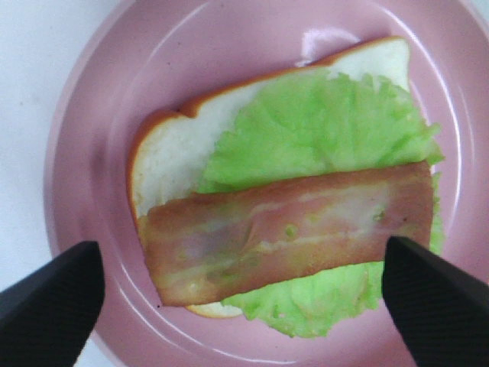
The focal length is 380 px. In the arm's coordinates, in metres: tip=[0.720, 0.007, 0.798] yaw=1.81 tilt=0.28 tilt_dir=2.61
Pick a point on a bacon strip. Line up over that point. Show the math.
Bacon strip: pixel (215, 246)
Where the gripper would land: (228, 237)
Offset right in the picture ~ -0.005 m
Offset up in the picture ~ -0.004 m
Picture right, in the arm's axes = (cos(yaw), sin(yaw)) = (cos(1.81), sin(1.81)) = (-0.237, 0.972)
Picture up, in the arm's axes = (-sin(yaw), cos(yaw)) = (-0.972, -0.237)
Move = offset right * picture right + offset up * picture up = -0.005 * (-0.237, 0.972) + (-0.004) * (-0.972, -0.237) = (0.005, -0.004) m
Goal = tip + move = (0.720, 0.007) + (0.005, -0.004) = (0.725, 0.003) m
Distance to move = sqrt(0.005**2 + (-0.004)**2) = 0.006 m
Lined up to begin with (within 0.02 m)? 0.006 < 0.02, so yes
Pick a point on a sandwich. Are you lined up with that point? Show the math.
Sandwich: pixel (272, 187)
Where the gripper would land: (228, 237)
Offset right in the picture ~ 0.020 m
Offset up in the picture ~ 0.017 m
Picture right, in the arm's axes = (cos(yaw), sin(yaw)) = (cos(1.81), sin(1.81)) = (-0.237, 0.972)
Picture up, in the arm's axes = (-sin(yaw), cos(yaw)) = (-0.972, -0.237)
Move = offset right * picture right + offset up * picture up = 0.020 * (-0.237, 0.972) + 0.017 * (-0.972, -0.237) = (-0.021, 0.015) m
Goal = tip + move = (0.720, 0.007) + (-0.021, 0.015) = (0.699, 0.022) m
Distance to move = sqrt((-0.021)**2 + 0.015**2) = 0.026 m
Lined up (within 0.02 m)? 0.026 >= 0.02, so no
